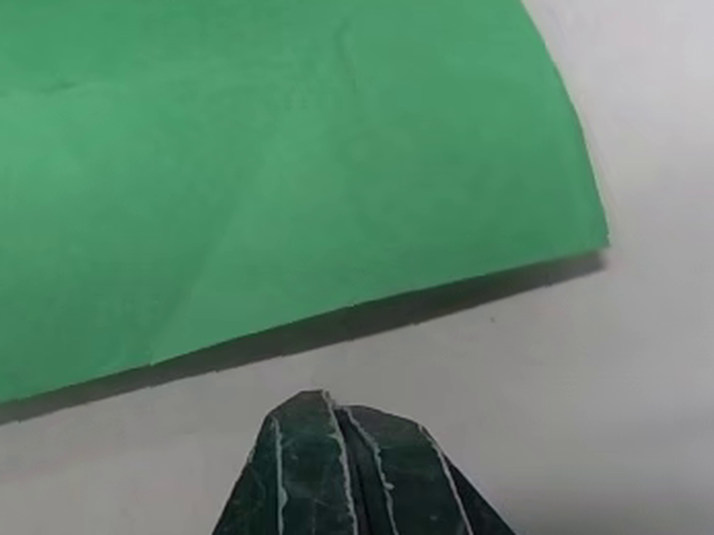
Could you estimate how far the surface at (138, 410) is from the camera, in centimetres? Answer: 10cm
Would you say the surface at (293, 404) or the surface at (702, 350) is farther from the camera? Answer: the surface at (702, 350)
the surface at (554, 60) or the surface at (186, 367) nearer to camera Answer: the surface at (186, 367)
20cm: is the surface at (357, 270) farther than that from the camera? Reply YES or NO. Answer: NO
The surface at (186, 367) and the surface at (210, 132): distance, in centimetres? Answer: 3cm
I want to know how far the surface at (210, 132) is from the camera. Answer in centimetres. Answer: 11cm
